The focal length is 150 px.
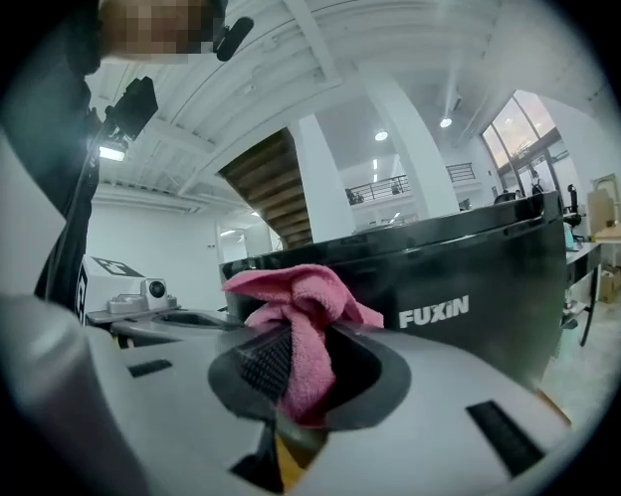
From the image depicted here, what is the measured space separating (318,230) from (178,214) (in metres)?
2.98

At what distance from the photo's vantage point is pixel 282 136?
1.63 m

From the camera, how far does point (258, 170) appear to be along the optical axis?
208.6 cm

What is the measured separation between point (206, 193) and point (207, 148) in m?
1.12

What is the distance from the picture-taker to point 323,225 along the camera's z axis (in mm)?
1423

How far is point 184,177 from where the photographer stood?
6.245 ft

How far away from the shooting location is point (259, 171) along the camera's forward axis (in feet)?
6.93

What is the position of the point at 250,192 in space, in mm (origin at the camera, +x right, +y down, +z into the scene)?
(-1072, -992, 2474)

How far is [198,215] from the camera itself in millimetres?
2842

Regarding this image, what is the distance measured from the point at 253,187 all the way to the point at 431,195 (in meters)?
2.52

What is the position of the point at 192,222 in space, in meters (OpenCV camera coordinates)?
(-2.521, -0.548, 2.702)

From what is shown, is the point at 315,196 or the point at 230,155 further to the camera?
the point at 230,155

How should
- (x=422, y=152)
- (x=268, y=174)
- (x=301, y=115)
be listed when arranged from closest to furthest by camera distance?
(x=422, y=152) < (x=301, y=115) < (x=268, y=174)

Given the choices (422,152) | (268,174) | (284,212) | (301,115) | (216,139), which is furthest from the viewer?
(284,212)

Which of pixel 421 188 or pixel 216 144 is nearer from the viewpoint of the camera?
pixel 421 188

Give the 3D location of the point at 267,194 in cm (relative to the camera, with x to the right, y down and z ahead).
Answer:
(-75.1, -93.3, 246.6)

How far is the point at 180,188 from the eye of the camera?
1.95 metres

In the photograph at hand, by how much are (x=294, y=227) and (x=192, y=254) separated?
2215 mm

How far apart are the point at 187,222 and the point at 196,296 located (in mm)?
1549

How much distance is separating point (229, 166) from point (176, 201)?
1202 millimetres

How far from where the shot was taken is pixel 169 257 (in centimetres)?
218.1

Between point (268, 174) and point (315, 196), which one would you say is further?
point (268, 174)

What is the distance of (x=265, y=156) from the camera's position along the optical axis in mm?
1879
